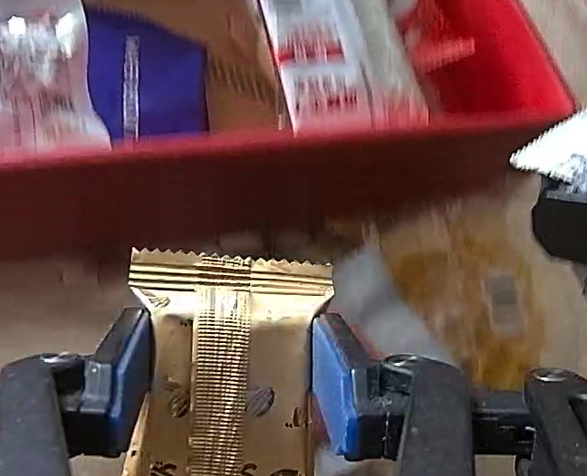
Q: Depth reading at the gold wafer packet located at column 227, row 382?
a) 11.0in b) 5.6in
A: b
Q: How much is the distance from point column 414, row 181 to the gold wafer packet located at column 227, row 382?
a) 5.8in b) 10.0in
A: a
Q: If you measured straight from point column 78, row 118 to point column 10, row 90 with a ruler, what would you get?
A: 1.2in.
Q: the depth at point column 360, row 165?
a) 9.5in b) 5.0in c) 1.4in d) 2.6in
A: a
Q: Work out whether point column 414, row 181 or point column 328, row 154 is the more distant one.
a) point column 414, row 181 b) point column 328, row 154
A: a
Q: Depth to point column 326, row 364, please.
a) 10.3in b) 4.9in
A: b
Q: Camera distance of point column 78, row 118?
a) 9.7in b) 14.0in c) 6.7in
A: a
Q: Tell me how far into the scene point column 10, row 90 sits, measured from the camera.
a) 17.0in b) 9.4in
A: b
